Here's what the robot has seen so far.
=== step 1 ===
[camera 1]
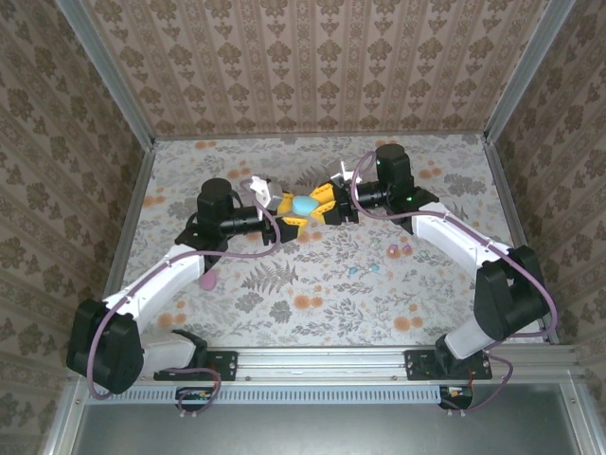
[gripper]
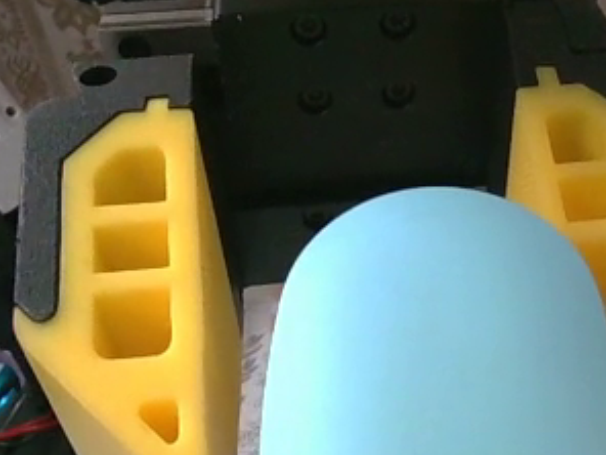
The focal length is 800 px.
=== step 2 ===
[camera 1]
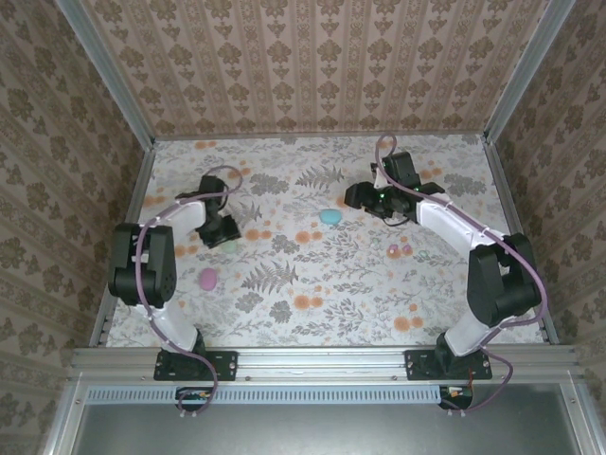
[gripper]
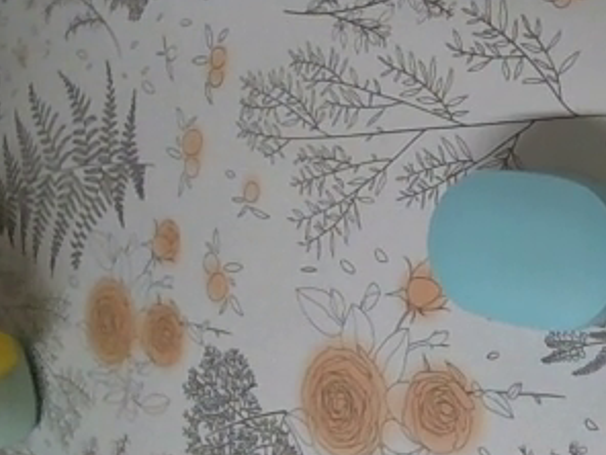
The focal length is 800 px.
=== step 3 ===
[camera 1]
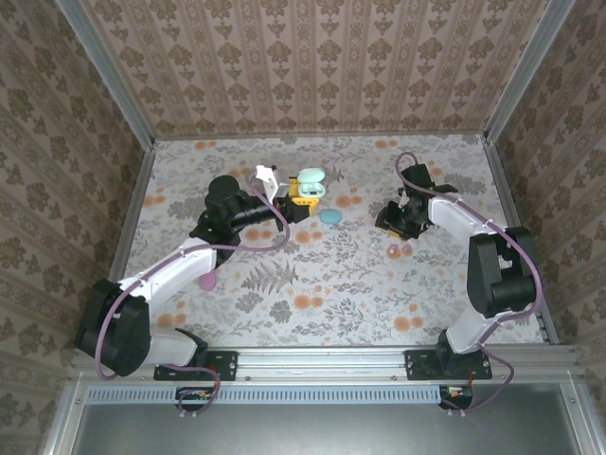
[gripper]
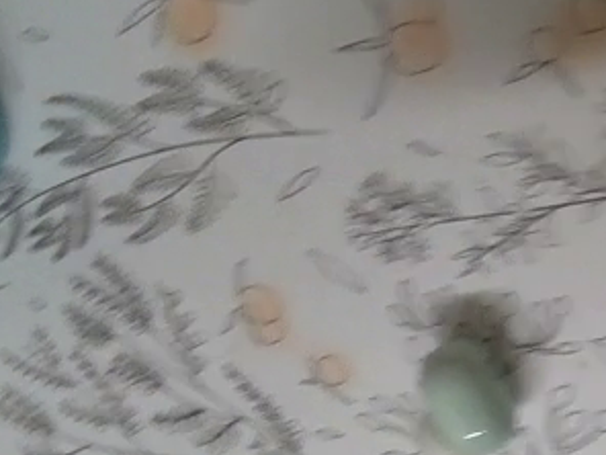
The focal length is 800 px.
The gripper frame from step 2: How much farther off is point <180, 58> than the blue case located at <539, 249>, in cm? My estimate is 15.2 cm.
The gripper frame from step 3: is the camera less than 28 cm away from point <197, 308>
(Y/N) Y
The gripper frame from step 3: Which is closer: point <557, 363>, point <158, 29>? Point <557, 363> sits closer.
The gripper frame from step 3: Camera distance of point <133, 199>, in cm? Maybe 18.3 cm.
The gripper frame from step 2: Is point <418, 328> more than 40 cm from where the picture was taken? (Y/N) N
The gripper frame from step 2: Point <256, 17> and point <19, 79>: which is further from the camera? Point <19, 79> is further.
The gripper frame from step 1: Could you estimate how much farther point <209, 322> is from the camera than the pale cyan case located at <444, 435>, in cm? Around 3.6 cm deeper.
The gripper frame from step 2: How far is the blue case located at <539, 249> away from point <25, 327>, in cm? My estimate is 32.1 cm.
